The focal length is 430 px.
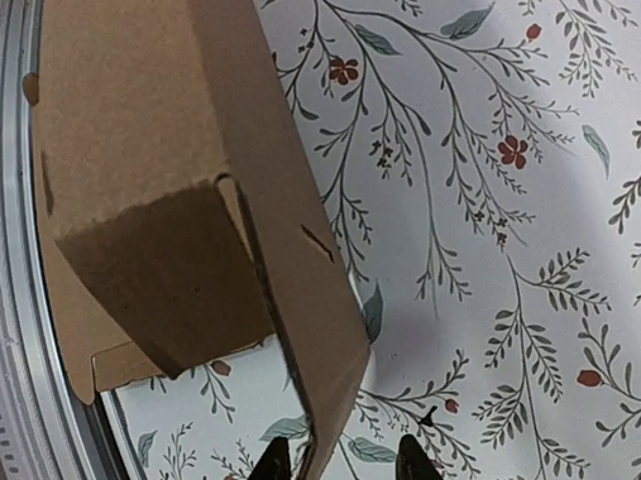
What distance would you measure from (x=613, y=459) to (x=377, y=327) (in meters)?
0.125

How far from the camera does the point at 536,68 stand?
6.61 inches

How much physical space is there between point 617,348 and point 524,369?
4.3 centimetres

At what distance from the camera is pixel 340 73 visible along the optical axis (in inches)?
7.75

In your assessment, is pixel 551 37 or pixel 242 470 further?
pixel 242 470

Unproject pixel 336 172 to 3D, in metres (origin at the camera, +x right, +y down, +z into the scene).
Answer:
(0.007, -0.030, 0.193)

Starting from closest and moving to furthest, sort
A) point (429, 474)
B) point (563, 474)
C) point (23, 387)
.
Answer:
point (429, 474), point (563, 474), point (23, 387)

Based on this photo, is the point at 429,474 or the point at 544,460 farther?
the point at 544,460

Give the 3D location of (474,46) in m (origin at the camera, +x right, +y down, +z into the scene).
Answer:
(0.071, -0.090, 0.178)

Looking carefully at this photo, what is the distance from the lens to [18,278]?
0.261 m

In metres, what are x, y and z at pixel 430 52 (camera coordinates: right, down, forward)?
(0.051, -0.088, 0.184)

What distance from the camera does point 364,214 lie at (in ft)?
0.613

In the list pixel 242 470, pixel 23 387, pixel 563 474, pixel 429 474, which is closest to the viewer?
pixel 429 474

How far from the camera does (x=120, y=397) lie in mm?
220

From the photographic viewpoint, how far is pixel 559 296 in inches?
6.20

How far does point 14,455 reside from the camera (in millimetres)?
252

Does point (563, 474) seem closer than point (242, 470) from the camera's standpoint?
Yes

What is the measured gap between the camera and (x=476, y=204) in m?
0.172

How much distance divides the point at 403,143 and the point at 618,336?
0.415 ft

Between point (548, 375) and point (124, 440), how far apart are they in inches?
9.54

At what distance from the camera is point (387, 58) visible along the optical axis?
190 mm

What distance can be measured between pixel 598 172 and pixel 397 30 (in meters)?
0.114

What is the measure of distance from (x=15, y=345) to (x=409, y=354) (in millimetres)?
275
